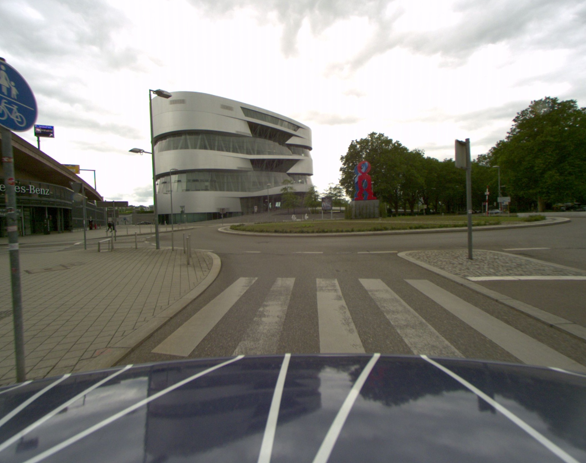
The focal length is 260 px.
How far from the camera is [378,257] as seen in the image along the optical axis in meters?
9.69

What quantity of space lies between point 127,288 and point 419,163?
86.5 meters

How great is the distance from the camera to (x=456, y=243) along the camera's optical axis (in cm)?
1240

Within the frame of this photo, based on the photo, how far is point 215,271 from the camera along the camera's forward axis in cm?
840

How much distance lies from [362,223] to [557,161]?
4847 centimetres

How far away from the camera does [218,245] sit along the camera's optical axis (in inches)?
656

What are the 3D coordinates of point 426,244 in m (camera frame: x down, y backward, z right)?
(0.59, -12.23, 6.12)

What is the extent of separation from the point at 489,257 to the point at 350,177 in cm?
6356

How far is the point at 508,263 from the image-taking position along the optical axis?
7.77 meters

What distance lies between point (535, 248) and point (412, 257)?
5258mm

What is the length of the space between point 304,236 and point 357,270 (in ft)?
35.6

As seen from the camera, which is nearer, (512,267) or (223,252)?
(512,267)

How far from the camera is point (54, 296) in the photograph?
592 cm

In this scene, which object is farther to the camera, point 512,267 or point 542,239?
point 542,239

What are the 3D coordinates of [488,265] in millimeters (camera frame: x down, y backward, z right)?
(935, -7421, 5385)

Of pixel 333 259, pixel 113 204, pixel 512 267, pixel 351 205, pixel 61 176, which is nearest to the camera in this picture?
pixel 512 267

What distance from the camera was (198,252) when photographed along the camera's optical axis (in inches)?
505

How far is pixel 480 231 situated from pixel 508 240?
14.4 ft

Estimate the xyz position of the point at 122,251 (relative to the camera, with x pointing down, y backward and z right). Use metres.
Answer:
(1.05, -13.90, -9.09)

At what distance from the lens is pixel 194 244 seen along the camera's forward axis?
701 inches

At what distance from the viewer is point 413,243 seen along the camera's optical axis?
42.0ft

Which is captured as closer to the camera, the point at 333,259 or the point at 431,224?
the point at 333,259

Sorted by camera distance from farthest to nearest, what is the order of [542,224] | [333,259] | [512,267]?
1. [542,224]
2. [333,259]
3. [512,267]
